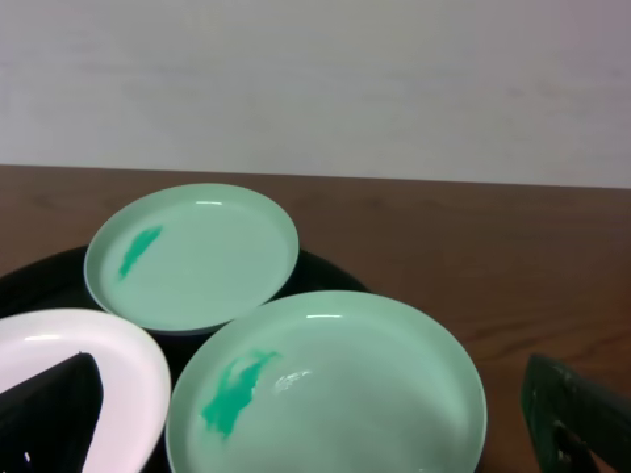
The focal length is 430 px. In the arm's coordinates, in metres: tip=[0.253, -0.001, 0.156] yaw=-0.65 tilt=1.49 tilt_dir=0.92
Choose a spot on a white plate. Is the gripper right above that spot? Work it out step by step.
White plate: at (7, 368)
Where the gripper would land: below the image
Error right in the image ≈ -0.203 m
Error up in the image ≈ 0.141 m
Image right, in the arm's axes = (cos(yaw), sin(yaw)) = (cos(-0.65), sin(-0.65)) = (0.796, -0.605)
Image up, in the arm's axes = (-sin(yaw), cos(yaw)) = (0.605, 0.796)
Move = error right · image right + error up · image up = -0.203 · (0.796, -0.605) + 0.141 · (0.605, 0.796) = (-0.076, 0.235) m
Goal = tip + move = (0.253, -0.001) + (-0.076, 0.235) = (0.177, 0.234) m
Length of the move = √((-0.076)² + 0.235²) = 0.247 m
Lined up (within 0.02 m)? 0.247 ≥ 0.02, so no
